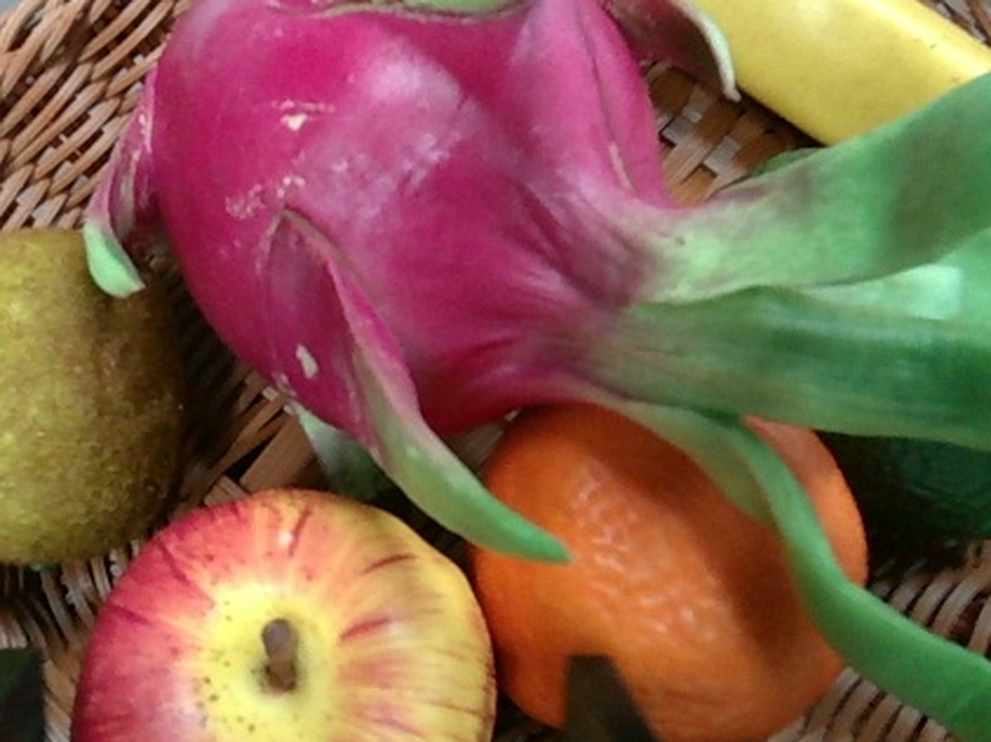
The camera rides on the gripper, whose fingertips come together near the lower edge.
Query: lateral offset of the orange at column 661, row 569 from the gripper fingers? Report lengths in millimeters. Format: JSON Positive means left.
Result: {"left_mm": -58}
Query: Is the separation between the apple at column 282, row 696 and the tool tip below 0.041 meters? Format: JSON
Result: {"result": true}
